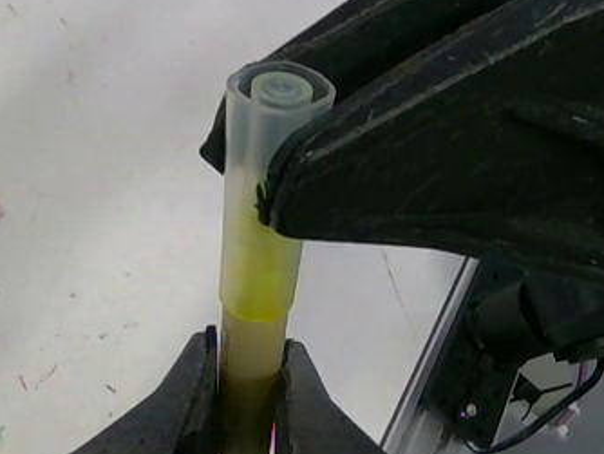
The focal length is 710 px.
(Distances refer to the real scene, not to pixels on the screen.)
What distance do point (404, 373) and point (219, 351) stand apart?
445 mm

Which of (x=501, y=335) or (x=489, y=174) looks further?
(x=501, y=335)

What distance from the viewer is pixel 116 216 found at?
47.8cm

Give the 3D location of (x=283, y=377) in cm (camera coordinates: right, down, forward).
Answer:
(-0.3, 2.6, 11.9)

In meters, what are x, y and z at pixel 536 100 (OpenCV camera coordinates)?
(0.032, -0.017, 0.099)

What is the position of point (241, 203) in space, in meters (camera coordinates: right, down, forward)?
(-0.008, -0.003, 0.098)

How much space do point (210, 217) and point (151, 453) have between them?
0.436 meters

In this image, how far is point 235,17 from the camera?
2.012 feet

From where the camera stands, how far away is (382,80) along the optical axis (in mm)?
91

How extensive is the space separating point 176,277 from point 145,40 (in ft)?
0.637

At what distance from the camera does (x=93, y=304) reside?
44.4 centimetres

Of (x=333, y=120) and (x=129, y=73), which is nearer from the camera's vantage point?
(x=333, y=120)

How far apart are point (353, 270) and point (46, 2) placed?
1.003ft

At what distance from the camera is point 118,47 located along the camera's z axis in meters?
0.536

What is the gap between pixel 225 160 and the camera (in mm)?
97

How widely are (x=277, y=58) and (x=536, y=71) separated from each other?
0.113 feet

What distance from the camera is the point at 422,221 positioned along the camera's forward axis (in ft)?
0.338

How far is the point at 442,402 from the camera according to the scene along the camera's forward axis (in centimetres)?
54.6

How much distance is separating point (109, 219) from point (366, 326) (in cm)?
21.2

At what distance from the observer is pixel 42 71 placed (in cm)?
49.4

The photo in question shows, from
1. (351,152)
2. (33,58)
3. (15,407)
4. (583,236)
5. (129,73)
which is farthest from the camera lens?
(129,73)

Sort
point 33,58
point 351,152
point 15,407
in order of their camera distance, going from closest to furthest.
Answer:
point 351,152
point 15,407
point 33,58
